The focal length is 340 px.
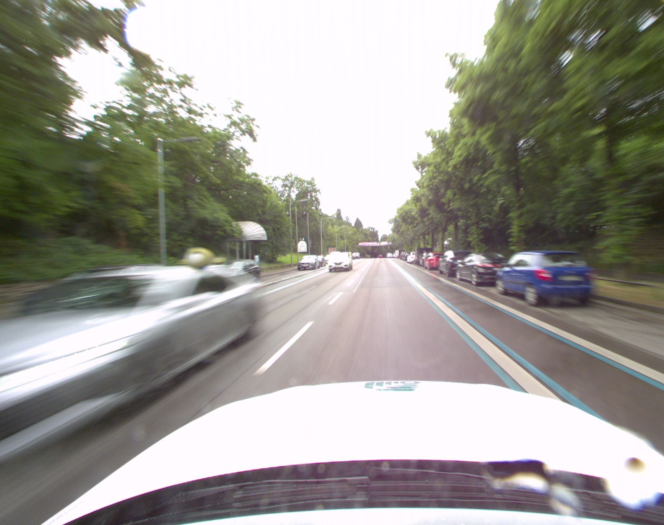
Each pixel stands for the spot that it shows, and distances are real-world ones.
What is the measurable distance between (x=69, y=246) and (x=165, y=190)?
5.61 meters

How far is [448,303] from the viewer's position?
954 centimetres

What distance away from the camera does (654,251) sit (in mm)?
13611

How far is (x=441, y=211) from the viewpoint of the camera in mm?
32741

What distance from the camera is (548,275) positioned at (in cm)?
807

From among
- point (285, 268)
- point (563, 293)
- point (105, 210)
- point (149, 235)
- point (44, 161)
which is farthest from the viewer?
point (285, 268)

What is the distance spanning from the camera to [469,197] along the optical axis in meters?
23.9

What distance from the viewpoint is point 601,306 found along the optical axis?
7.87 meters

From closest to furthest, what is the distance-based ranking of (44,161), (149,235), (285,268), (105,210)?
(44,161)
(105,210)
(149,235)
(285,268)

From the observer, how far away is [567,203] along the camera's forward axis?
66.4 ft

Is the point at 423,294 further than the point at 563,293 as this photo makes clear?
Yes

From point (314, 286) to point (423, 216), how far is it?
26663mm

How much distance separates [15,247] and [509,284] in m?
19.6

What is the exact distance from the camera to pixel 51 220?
1925cm

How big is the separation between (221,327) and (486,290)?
10.1 meters

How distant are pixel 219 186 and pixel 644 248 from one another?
33.9 m

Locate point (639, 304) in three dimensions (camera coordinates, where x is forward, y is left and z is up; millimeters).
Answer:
(7108, -7307, -1019)

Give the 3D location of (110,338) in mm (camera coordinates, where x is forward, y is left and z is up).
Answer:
(4001, 2231, -772)

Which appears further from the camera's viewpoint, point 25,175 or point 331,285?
point 331,285

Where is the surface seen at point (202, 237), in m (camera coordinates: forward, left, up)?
(28.54, 9.72, 2.00)

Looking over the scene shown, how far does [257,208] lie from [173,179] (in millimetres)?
12429

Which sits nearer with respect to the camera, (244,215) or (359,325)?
(359,325)

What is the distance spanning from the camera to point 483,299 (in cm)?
992
